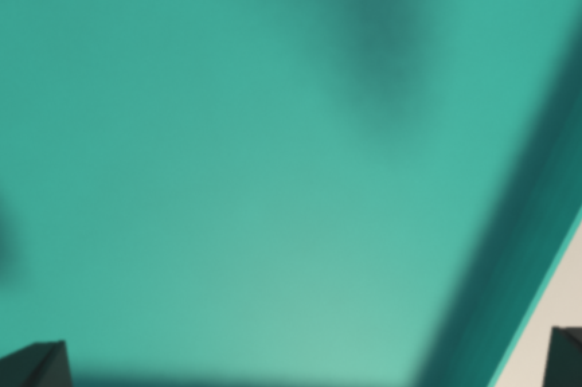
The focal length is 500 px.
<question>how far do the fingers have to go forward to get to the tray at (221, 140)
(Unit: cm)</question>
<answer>2.3 cm.</answer>
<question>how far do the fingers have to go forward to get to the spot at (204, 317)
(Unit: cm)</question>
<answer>2.6 cm.</answer>
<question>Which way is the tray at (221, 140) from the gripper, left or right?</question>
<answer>Left.</answer>
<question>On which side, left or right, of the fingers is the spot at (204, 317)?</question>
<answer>Left.</answer>
